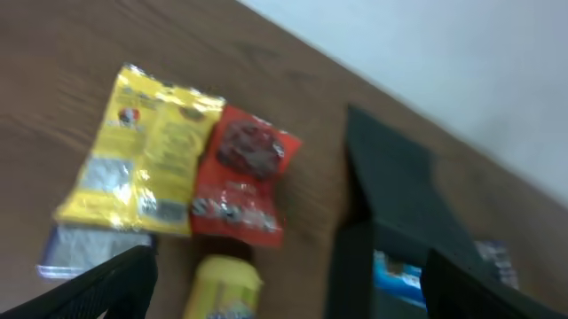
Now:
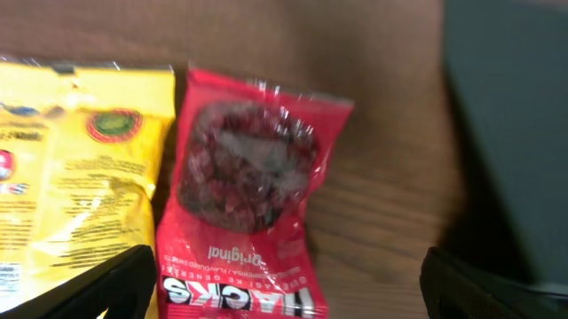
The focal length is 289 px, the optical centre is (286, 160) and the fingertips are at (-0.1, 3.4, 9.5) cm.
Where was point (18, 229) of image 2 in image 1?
[136, 145]
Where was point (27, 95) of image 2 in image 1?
[146, 90]
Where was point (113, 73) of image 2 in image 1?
[191, 92]
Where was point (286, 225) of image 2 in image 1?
[266, 185]
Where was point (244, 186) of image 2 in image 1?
[250, 159]
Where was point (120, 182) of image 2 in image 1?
[192, 138]
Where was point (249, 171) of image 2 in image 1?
[253, 154]
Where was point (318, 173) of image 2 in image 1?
[283, 166]
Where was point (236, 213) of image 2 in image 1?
[245, 169]
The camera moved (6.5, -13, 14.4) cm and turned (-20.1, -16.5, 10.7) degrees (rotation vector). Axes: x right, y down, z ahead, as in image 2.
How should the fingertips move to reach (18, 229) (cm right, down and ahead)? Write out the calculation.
In image 1: (136, 145)
Lens distortion: small
Corrected for the turn = (136, 145) rotated by (20.1, 16.5, -10.7) degrees = (215, 65)
Parallax in x = 215 - 18 = 197 px
Pixels from centre = 215 - 286 = -71 px
Depth = (focal length * move right - pixels from centre * move ahead) / parallax = (289 * 6.5 - (-71) * 14.4) / 197 = (1878.5 - (-1022.4)) / 197 = 2900.9 / 197 = 14.7 cm
Right of the camera ~ -13.8 cm
Down from the camera ~ 3.6 cm
Offset = (right, down, depth) - fingertips = (-13.8, 3.6, 14.7) - (-0.1, 3.4, 9.5) = (-13.7, 0.2, 5.2) cm
If I closed now, would that point be between the fingertips? no
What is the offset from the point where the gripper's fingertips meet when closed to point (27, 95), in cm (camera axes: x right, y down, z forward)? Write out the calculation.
In image 1: (146, 90)
Lens distortion: small
Corrected for the turn = (146, 90) rotated by (20.1, 16.5, -10.7) degrees = (207, 4)
Parallax in x = 207 - 27 = 180 px
Pixels from centre = 207 - 286 = -79 px
Depth = (focal length * move right - pixels from centre * move ahead) / parallax = (289 * 6.5 - (-79) * 14.4) / 180 = (1878.5 - (-1137.6)) / 180 = 3016.1 / 180 = 16.8 cm
Right of the camera ~ -15.3 cm
Down from the camera ~ -3.8 cm
Offset = (right, down, depth) - fingertips = (-15.3, -3.8, 16.8) - (-0.1, 3.4, 9.5) = (-15.2, -7.2, 7.3) cm
If I closed now, would that point be between the fingertips? no
